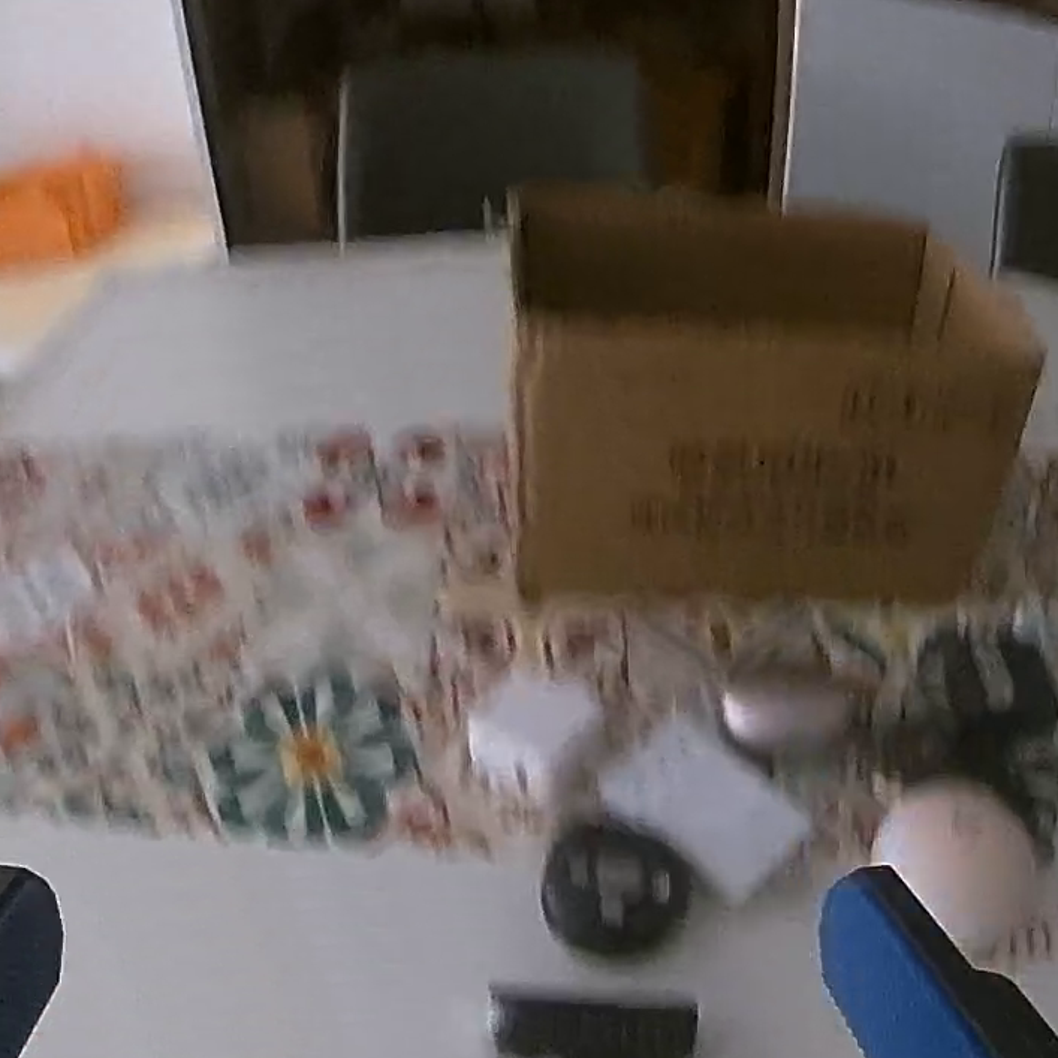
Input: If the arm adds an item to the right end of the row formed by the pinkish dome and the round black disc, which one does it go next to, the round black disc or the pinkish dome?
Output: the pinkish dome
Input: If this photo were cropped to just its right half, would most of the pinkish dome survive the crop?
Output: yes
